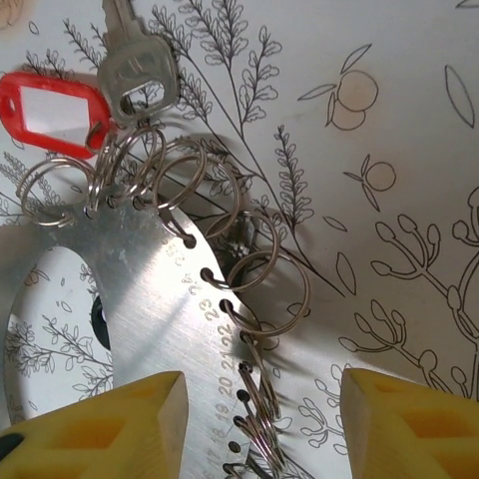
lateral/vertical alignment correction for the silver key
3.5 cm to the left and 7.0 cm up, roughly.
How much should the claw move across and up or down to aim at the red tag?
You'd go 6.8 cm to the left and 5.8 cm up.
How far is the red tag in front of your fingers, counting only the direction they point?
Looks like 6.0 cm.
